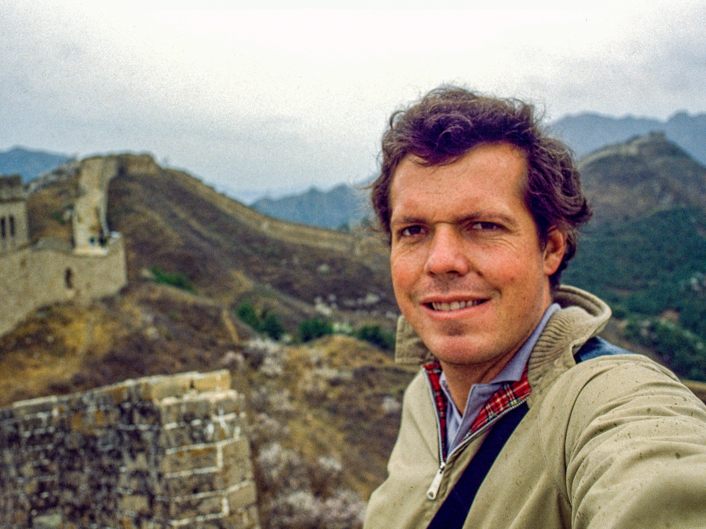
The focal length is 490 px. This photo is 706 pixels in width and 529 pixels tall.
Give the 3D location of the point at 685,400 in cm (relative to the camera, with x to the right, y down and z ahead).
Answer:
(74, 30, 107)

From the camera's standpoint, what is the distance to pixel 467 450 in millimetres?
1497

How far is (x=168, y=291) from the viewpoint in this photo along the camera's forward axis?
1838 cm

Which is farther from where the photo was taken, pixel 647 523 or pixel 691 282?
pixel 691 282

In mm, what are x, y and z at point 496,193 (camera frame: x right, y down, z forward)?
(451, -224, 1519)

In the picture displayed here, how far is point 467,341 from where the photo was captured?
154 cm

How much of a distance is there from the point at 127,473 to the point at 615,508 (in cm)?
419

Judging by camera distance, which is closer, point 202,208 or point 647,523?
point 647,523

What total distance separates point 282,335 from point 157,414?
14206 mm

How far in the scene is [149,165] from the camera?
3395 cm

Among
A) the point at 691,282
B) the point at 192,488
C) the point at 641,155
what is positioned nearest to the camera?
the point at 192,488

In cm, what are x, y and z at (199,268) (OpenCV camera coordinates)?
(-776, 21, 2472)

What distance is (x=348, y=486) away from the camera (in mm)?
8806

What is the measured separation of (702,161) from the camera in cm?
7466

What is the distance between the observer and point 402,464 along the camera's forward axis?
2.00 m

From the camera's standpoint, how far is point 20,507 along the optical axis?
4853mm

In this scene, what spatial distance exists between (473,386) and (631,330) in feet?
85.9

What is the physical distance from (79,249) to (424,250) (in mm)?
17741

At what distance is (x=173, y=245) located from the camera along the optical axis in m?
25.5

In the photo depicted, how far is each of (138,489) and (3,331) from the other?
1076cm

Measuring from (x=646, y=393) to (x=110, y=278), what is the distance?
17888 millimetres

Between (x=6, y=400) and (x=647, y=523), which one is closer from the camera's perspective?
(x=647, y=523)

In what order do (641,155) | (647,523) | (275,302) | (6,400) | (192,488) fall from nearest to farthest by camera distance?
(647,523) → (192,488) → (6,400) → (275,302) → (641,155)
